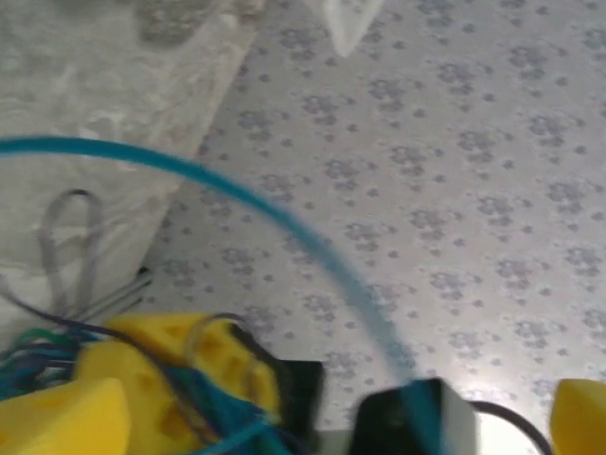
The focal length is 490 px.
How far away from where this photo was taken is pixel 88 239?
0.45 meters

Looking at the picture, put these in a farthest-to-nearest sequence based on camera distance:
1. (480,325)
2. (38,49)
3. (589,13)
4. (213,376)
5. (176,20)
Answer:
1. (480,325)
2. (589,13)
3. (176,20)
4. (38,49)
5. (213,376)

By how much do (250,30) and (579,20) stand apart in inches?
15.22

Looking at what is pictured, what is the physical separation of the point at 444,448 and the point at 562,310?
55.6 centimetres

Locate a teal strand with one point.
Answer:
[236,189]

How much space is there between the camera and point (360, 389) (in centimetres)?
69.1

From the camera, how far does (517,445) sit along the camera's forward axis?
0.67 metres

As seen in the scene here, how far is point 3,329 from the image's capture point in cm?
39.7

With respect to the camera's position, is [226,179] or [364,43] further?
[226,179]

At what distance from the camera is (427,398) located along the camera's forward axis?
17.1 cm

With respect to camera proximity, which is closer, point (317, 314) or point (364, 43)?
point (364, 43)

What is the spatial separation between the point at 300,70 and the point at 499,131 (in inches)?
10.28

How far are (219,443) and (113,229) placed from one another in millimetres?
384

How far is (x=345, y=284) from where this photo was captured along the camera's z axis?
2.181 ft

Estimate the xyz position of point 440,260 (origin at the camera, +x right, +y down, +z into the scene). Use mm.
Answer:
(181, 44, 638)

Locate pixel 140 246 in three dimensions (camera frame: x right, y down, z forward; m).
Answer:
(-0.190, 0.023, 0.586)

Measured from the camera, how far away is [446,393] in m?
0.17

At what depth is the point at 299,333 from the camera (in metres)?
0.69
